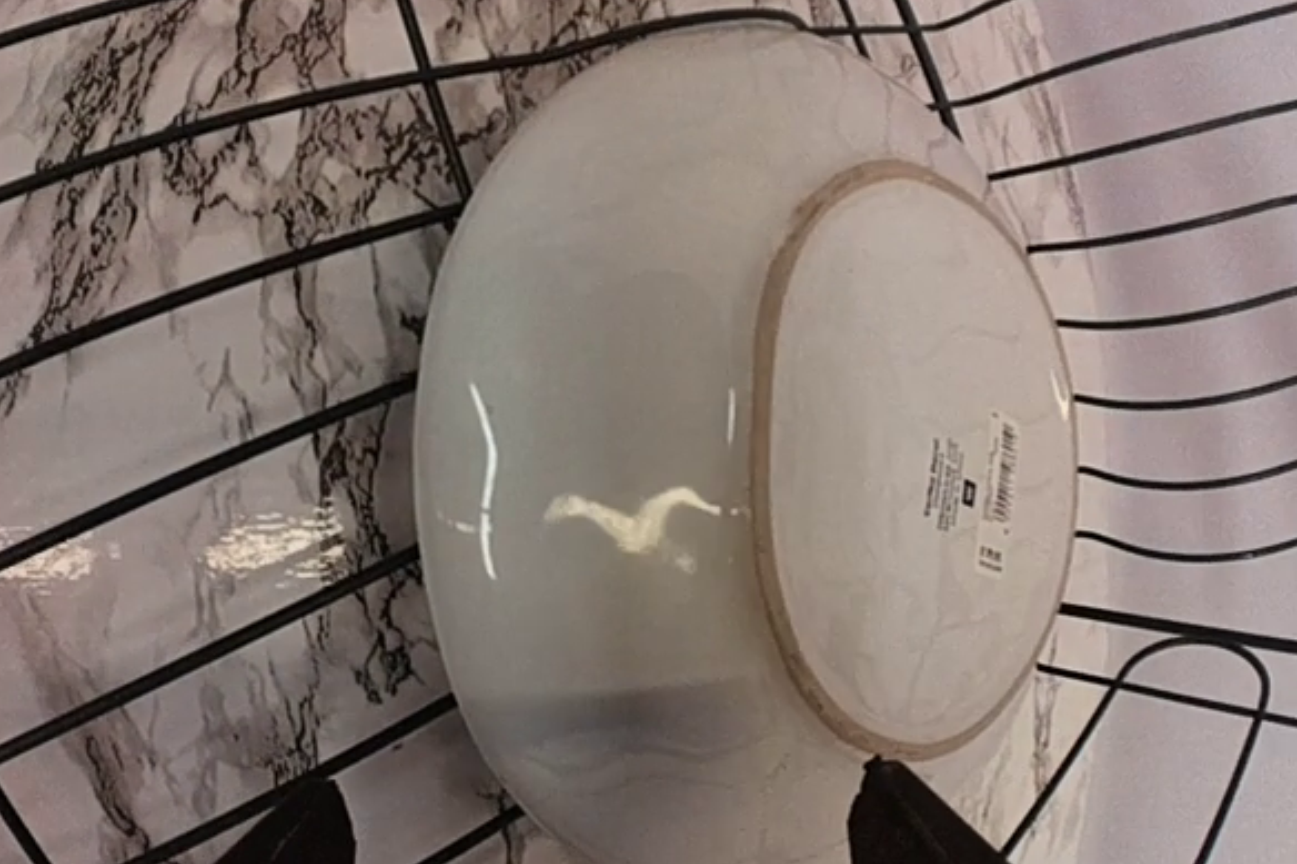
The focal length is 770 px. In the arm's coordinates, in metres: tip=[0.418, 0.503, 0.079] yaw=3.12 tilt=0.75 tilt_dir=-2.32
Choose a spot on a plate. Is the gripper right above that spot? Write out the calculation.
Plate: pixel (749, 458)
Spot straight below the gripper: (517, 759)
Offset right in the picture ≈ 0.030 m
Offset up in the picture ≈ 0.048 m
Picture right, in the arm's axes = (cos(yaw), sin(yaw)) = (cos(3.12), sin(3.12)) = (-1.000, 0.022)
Picture up, in the arm's axes = (-sin(yaw), cos(yaw)) = (-0.022, -1.000)
Move = offset right · picture right + offset up · picture up = 0.030 · (-1.000, 0.022) + 0.048 · (-0.022, -1.000) = (-0.031, -0.047) m
Goal = tip + move = (0.418, 0.503) + (-0.031, -0.047) = (0.387, 0.456) m
Length of the move = √((-0.031)² + (-0.047)²) = 0.056 m
Lined up (within 0.02 m)? 0.056 ≥ 0.02, so no
